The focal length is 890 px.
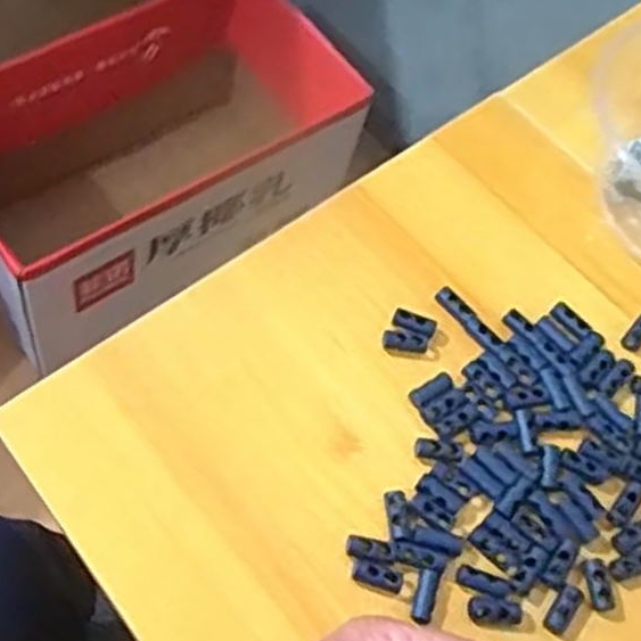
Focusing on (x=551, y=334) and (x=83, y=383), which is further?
(x=551, y=334)

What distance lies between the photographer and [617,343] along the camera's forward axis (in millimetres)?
389

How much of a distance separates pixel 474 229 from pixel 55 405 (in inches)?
7.76

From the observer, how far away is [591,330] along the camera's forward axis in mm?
388

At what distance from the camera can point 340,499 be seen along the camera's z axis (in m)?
0.344

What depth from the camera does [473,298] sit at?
38.5 cm

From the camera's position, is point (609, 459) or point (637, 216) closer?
point (609, 459)

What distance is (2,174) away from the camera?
85.9 cm

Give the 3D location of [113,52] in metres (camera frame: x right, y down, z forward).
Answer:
(-0.198, -0.256, 0.825)

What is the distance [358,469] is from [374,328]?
0.060 metres

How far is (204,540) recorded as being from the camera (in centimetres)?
33.1

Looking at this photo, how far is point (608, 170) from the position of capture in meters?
0.423

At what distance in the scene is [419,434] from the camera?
0.357 meters

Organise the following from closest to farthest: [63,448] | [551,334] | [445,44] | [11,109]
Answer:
[63,448]
[551,334]
[11,109]
[445,44]

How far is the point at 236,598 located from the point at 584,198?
0.782 ft

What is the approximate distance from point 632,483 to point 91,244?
1.586ft

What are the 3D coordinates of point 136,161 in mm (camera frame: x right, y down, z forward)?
(-208, -180, 980)

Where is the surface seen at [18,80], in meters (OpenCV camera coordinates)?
(-0.272, -0.218, 0.770)

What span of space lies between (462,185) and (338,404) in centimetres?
12.4

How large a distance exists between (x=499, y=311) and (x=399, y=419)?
66 mm

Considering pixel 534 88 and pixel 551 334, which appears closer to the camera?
pixel 551 334

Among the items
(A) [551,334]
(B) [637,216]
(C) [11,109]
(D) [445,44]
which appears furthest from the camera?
(D) [445,44]

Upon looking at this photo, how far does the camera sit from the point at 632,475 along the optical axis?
1.183ft
